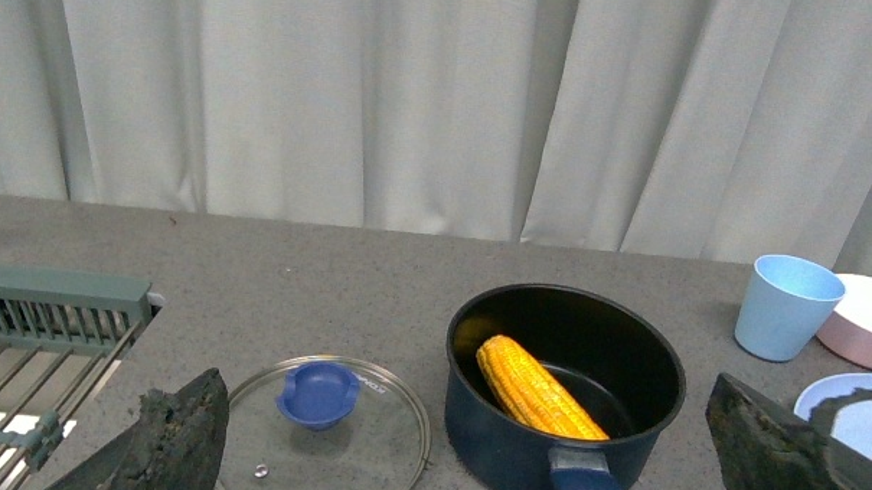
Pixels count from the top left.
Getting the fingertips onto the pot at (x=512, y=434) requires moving 5.5 centimeters right, 19.6 centimeters down and 18.8 centimeters forward.
